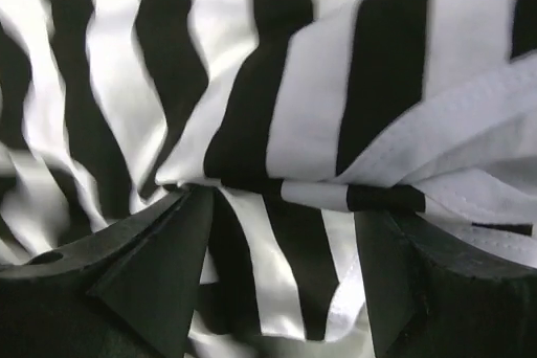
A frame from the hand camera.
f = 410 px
Query: Determine how far the end effector tips are from the fabric located at (x=300, y=48). (Unit: cm)
Result: About 5 cm from the fabric located at (x=300, y=48).
